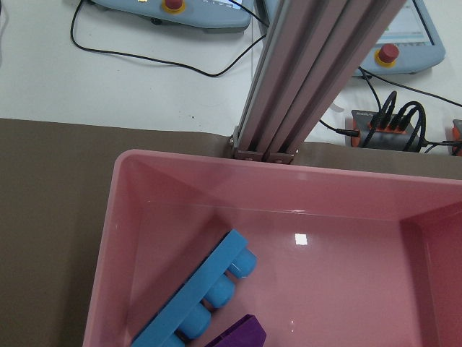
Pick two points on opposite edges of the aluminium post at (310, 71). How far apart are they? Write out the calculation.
True size: about 6.8 cm
Edge pixels: (264, 38), (338, 92)
Apparent size = sqrt((338 - 264)^2 + (92 - 38)^2) = 92 px
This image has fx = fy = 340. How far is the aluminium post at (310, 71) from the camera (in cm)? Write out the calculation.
Distance = focal length * true size / apparent size = 340 * 6.8 / 92 = 25.1 cm
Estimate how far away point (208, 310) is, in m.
0.310
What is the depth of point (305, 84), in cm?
24.2
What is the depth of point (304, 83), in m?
0.244
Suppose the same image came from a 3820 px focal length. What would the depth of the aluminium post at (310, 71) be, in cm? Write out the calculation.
Distance = focal length * true size / apparent size = 3820 * 6.8 / 92 = 282.3 cm
